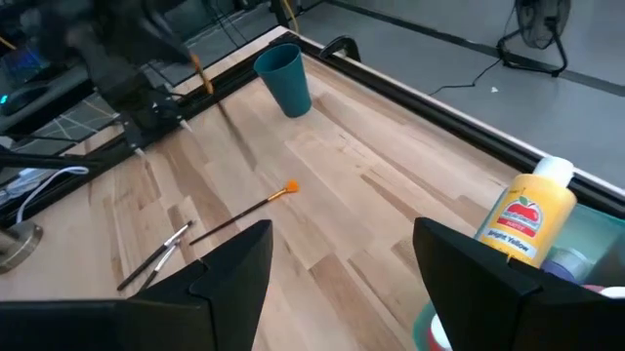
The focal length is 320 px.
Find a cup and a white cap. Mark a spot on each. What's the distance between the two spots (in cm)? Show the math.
Cup: pixel (294, 100), depth ≈ 55.2 cm
White cap: pixel (554, 167), depth ≈ 27.1 cm
Offset across the image ≈ 27.5 cm
Depth offset = 55.2 - 27.1 = 28.1 cm
Total distance = sqrt(offset across the image^2 + depth offset^2) = sqrt(27.5^2 + 28.1^2) = 39.3 cm
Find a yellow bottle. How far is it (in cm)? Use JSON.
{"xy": [520, 230], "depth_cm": 24.7}
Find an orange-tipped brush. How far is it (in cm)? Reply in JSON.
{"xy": [291, 188], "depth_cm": 46.9}
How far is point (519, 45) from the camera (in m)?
1.819
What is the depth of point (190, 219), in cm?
49.0
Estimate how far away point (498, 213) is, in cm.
26.6
